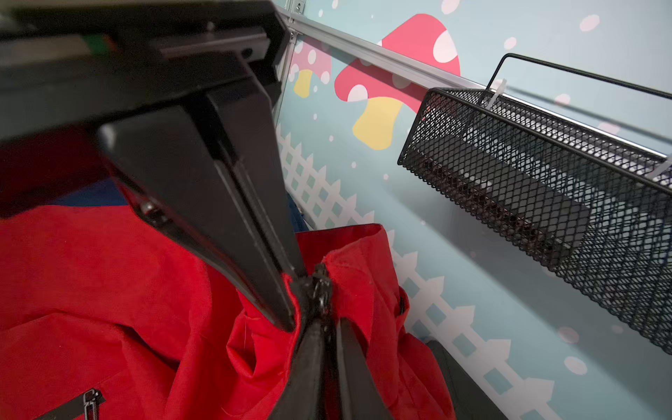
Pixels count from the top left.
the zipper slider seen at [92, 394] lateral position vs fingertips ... left 23.9 cm
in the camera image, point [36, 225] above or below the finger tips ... above
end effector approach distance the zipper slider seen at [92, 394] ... 6.6 cm
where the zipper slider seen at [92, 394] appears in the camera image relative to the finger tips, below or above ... below
